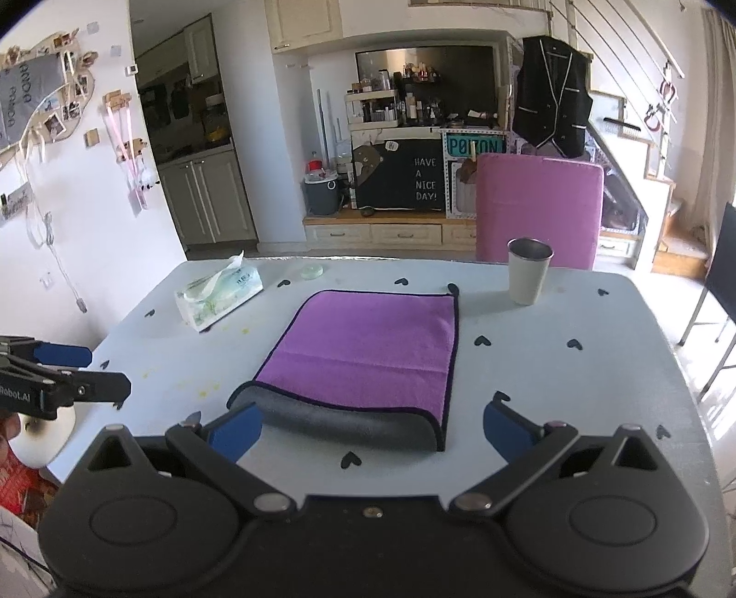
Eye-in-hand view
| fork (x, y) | Not in frame. |
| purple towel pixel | (368, 350) |
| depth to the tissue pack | 62.8 cm. |
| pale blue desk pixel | (575, 391) |
